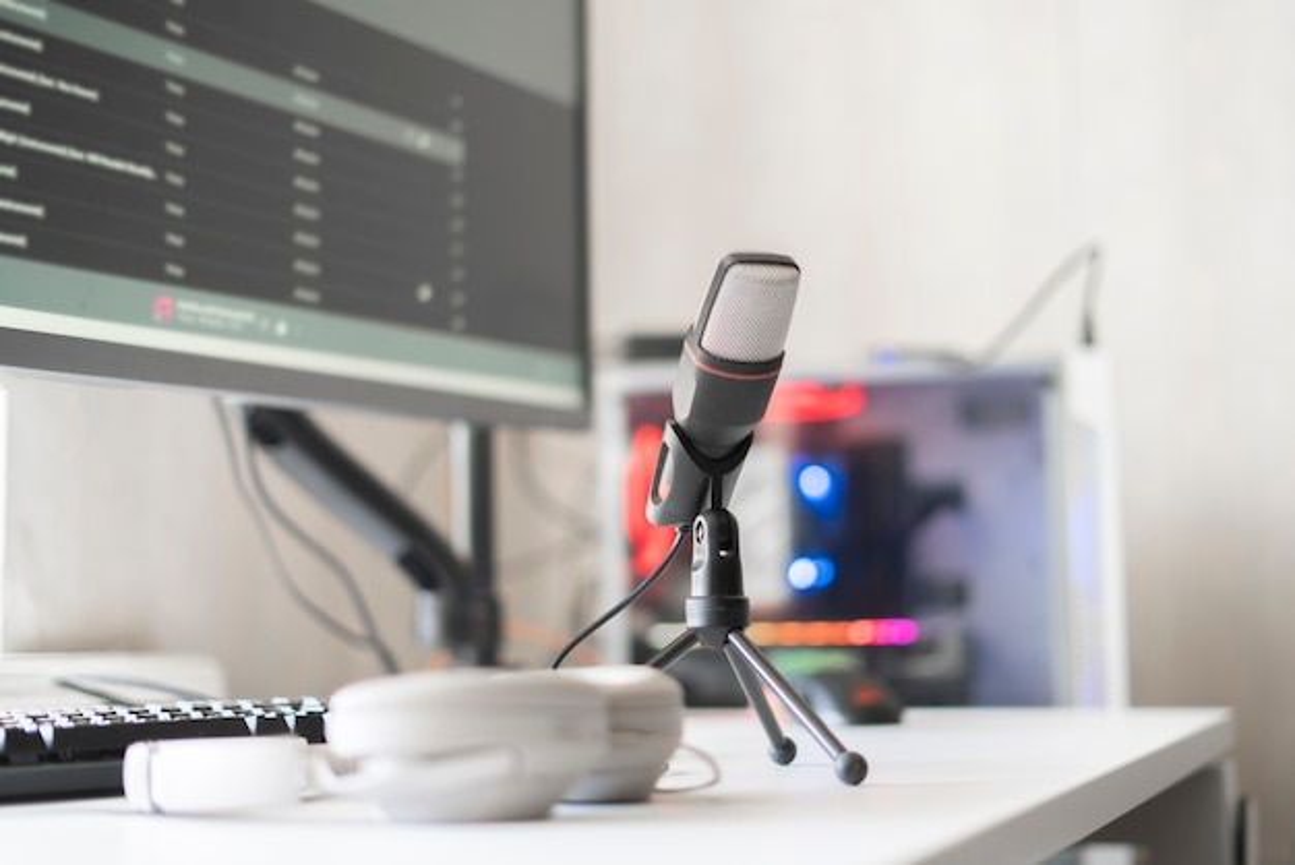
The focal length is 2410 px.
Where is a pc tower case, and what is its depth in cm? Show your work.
Location: (896, 530)
Endpoints: (603, 505), (1120, 547)
Span in pixels = √((1120 - 603)² + (547 - 505)²) = 519 px
True span ≈ 37.4 cm
Distance = focal length · true span / span in pixels = 2410 · 37.4 / 519 = 173.7 cm
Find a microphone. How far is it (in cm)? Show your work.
Location: (723, 383)
Endpoints: (673, 524), (768, 255)
Span in pixels = √((768 - 673)² + (524 - 255)²) = 285 px
True span ≈ 11.2 cm
Distance = focal length · true span / span in pixels = 2410 · 11.2 / 285 = 94.7 cm
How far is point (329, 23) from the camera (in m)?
1.345
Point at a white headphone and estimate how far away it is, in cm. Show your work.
Location: (437, 750)
Endpoints: (123, 783), (681, 721)
Span in pixels = √((681 - 123)² + (783 - 721)²) = 561 px
True span ≈ 18.9 cm
Distance = focal length · true span / span in pixels = 2410 · 18.9 / 561 = 81.2 cm
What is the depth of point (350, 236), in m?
1.351
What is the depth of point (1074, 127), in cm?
207.9
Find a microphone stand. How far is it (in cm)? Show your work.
Location: (735, 611)
Endpoints: (669, 425), (842, 781)
Span in pixels = √((842 - 669)² + (781 - 425)²) = 396 px
True span ≈ 16.2 cm
Distance = focal length · true span / span in pixels = 2410 · 16.2 / 396 = 98.6 cm
